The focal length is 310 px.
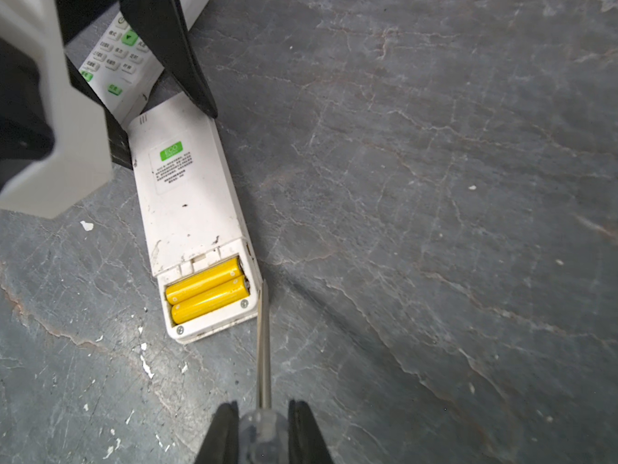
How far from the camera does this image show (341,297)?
0.160m

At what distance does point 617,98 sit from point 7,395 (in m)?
0.363

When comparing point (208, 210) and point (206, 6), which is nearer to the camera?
point (208, 210)

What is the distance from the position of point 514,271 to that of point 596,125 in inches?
3.13

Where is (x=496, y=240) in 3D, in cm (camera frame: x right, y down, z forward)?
(8.7, 0.4, 16.3)

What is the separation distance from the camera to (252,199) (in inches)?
7.06

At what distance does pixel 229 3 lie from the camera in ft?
0.744

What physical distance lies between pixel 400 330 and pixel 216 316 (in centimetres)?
8.8

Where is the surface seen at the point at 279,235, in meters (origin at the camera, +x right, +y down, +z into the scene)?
(-0.018, 0.002, 0.172)

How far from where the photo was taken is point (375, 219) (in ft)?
0.558

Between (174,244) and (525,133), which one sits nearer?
(174,244)

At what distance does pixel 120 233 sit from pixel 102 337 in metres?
0.060

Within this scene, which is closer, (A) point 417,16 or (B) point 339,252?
(B) point 339,252

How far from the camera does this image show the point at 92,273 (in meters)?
0.177

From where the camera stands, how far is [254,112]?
0.197 meters

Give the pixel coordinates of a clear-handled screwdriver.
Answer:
(262,359)

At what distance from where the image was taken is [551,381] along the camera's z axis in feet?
0.474

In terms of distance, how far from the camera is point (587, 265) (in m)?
0.156
